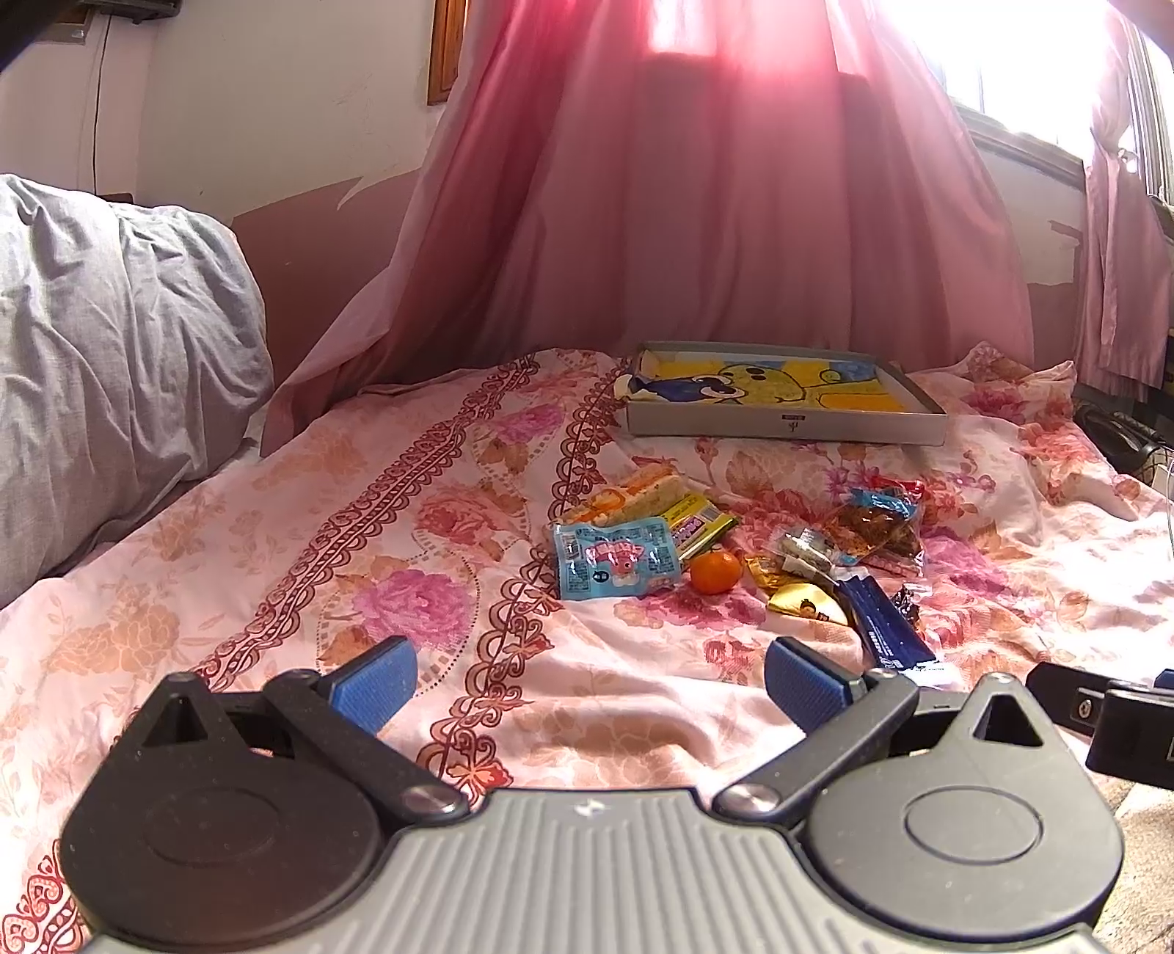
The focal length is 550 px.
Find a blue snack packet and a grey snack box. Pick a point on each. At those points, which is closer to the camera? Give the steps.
Blue snack packet: at (629, 558), depth ≈ 40.6 cm
Grey snack box: at (650, 419), depth ≈ 54.1 cm
Compare the depths: 40.6 < 54.1
Closer to the camera: blue snack packet
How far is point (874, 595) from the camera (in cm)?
36.2
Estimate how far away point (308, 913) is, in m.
0.037
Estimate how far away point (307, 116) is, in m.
0.795
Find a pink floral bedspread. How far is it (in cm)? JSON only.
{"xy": [405, 514], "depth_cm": 46.5}
